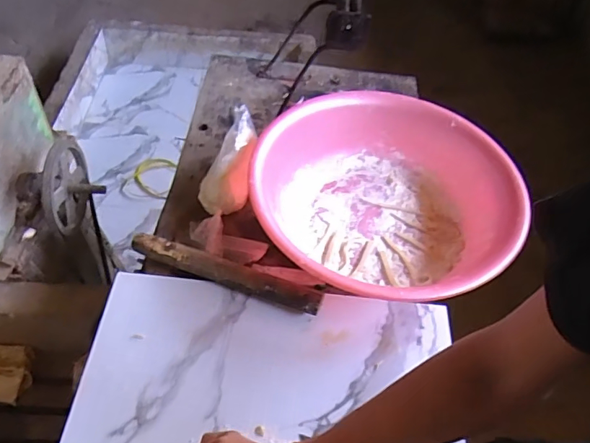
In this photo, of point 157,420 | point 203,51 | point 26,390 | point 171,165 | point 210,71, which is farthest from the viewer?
point 203,51

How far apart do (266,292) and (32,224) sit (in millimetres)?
603

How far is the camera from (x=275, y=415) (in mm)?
611

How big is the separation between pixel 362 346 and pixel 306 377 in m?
0.093

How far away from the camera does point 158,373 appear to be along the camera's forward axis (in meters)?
0.633

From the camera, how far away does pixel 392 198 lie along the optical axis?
876 mm

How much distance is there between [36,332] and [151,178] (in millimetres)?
1119

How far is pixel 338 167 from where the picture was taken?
3.024ft

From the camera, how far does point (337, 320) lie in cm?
69.9

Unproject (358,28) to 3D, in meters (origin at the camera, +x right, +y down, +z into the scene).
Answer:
(0.104, -0.324, 0.804)

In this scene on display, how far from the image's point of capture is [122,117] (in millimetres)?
2212

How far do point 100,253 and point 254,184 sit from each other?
71.7 cm

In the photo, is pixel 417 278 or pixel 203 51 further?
pixel 203 51

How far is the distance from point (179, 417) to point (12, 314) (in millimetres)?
496

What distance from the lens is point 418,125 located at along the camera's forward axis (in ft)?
2.936

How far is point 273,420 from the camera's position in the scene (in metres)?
0.607

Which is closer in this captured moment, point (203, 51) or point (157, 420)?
point (157, 420)

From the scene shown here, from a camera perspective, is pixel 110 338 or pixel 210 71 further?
pixel 210 71

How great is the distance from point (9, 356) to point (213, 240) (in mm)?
561

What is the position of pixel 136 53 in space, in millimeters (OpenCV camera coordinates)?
(-832, -883, 2458)

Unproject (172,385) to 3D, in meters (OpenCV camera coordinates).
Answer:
(-0.162, 0.216, 0.624)

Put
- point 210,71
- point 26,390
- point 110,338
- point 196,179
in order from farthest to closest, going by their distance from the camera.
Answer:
point 210,71, point 26,390, point 196,179, point 110,338

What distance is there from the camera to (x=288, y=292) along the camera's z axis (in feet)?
2.249
